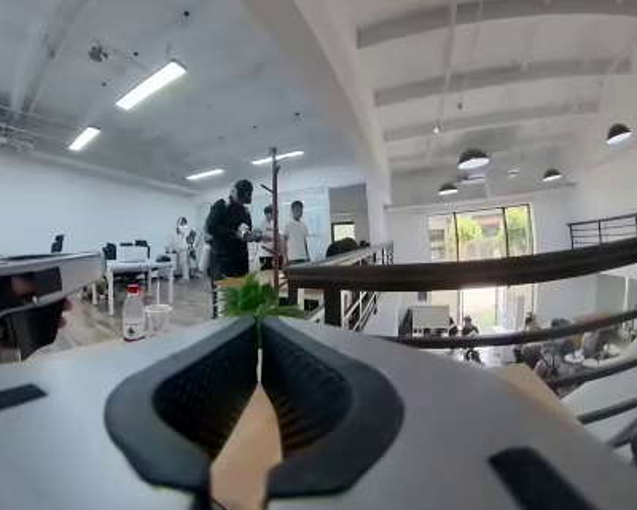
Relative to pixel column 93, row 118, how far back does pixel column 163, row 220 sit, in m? ~3.16 m
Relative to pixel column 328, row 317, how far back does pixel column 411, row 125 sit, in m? ~4.42 m
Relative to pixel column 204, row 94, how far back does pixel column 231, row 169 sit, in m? ~3.02 m
